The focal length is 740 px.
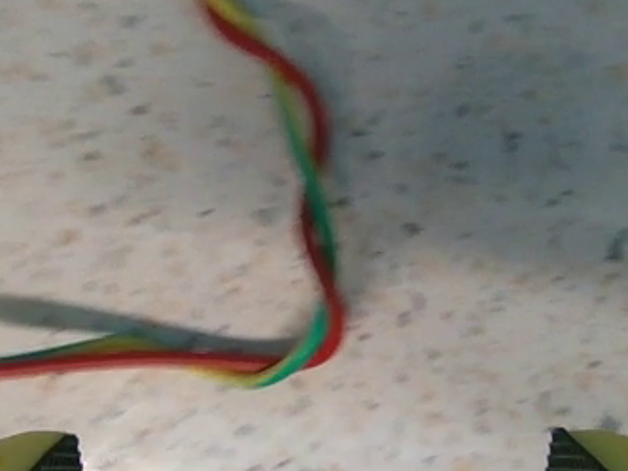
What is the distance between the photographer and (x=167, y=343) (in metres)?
0.15

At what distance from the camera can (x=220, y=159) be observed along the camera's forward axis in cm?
14.0

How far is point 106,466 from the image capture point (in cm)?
15.6

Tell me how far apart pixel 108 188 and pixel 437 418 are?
7.7 centimetres

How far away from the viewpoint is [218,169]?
141mm

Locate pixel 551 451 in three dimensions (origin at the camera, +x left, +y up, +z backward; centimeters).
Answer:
(-3.0, -2.7, -9.5)

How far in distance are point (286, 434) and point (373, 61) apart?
73 millimetres

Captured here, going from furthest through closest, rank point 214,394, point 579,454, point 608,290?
point 214,394, point 608,290, point 579,454

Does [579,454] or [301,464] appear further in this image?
[301,464]

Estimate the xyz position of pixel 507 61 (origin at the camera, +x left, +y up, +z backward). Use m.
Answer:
(-0.033, 0.030, -0.126)

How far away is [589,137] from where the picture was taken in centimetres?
12.5

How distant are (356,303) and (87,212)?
57 millimetres

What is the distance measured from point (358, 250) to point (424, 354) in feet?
0.07

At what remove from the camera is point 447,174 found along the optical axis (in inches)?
5.16

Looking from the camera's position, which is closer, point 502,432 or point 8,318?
point 502,432

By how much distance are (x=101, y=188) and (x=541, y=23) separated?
88 mm

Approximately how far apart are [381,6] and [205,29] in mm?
33

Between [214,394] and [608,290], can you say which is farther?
[214,394]

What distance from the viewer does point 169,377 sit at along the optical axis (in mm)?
150

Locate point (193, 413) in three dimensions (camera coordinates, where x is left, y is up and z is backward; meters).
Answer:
(0.024, -0.035, -0.150)

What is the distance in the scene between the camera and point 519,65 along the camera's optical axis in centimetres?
12.5

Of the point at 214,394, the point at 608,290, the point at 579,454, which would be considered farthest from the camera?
the point at 214,394

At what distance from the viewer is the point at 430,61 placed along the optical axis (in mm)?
129
